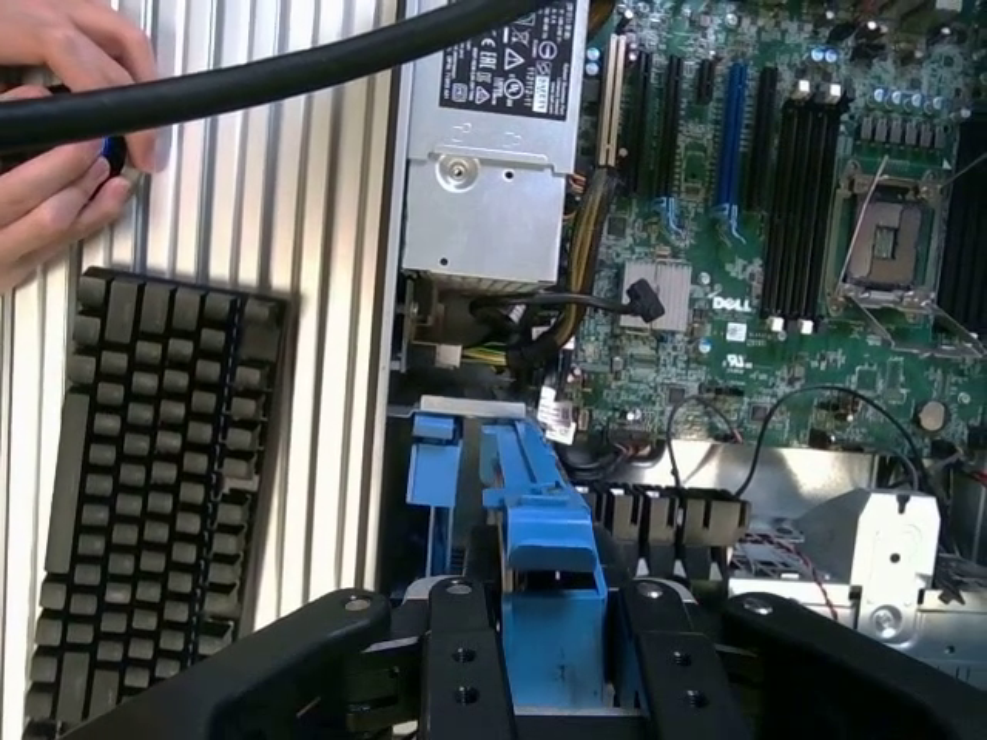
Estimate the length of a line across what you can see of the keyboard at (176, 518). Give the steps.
Real size ≈ 12.2 cm
Edge pixels: (52, 501), (254, 529)
Apparent size = √((254 - 52)² + (529 - 501)²) = 204 px
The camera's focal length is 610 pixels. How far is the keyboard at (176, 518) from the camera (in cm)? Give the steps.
Distance from the camera = focal length · real size / apparent size = 610 · 12.2 / 204 = 36.5 cm
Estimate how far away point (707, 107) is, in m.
0.392
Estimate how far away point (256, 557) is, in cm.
41.1
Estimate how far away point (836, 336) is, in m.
0.412
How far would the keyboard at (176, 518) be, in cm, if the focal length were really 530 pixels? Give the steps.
Distance from the camera = focal length · real size / apparent size = 530 · 12.2 / 204 = 31.7 cm
